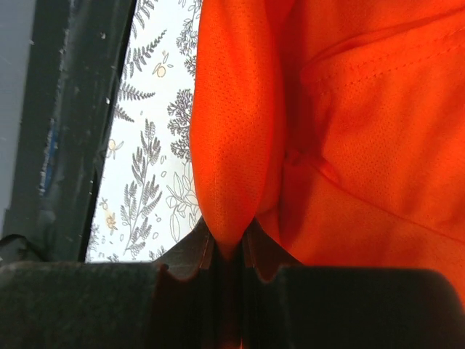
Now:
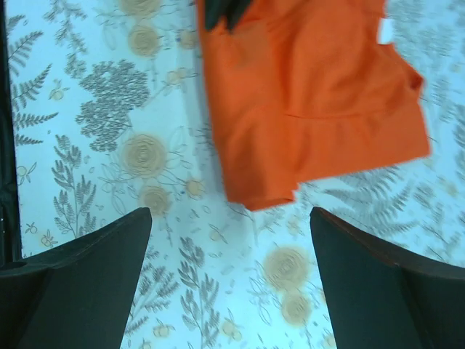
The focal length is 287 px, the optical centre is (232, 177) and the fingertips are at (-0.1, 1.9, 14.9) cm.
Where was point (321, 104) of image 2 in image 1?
out of view
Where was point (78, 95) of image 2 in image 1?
[179, 77]
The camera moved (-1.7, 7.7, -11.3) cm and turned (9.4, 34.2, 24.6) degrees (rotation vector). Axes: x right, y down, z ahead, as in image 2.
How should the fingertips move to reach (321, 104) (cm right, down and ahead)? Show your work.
Match in image 1: out of view, so can't triangulate
Depth ≈ 27.1 cm
Right of the camera = (x − centre x) × depth ÷ focal length = (321 − 232) × 27.1 ÷ 287 = 8.4 cm
Down from the camera = (y − centre y) × depth ÷ focal length = (104 − 177) × 27.1 ÷ 287 = -6.9 cm
From the fingertips = (right, down, depth) − fingertips = (8.4, -6.9, 27.1) − (-0.1, 1.9, 14.9) = (8.5, -8.8, 12.2) cm
Is that point where the fingertips would close? no
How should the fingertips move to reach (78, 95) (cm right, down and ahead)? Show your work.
Match in image 1: (179, 77)
Lens distortion: small
Without the rotation = (179, 77) rotated by (-9.4, -34.2, -24.6) degrees = (-86, 185)
Parallax in x = -86 − 78 = -164 px
Pixels from centre = -86 − 232 = -318 px
Depth = (focal length × move right − pixels from centre × move ahead) ÷ parallax = (287 × (-1.7) − (-318) × (-11.3)) ÷ (-164) = (-487.9 − 3593.4) ÷ (-164) = -4081.3 ÷ (-164) = 24.9 cm
Right of the camera ≈ -13.5 cm
Down from the camera ≈ -7.2 cm
From the fingertips = (right, down, depth) − fingertips = (-13.5, -7.2, 24.9) − (-0.1, 1.9, 14.9) = (-13.4, -9.1, 10.0) cm
Is that point where the fingertips would close? no
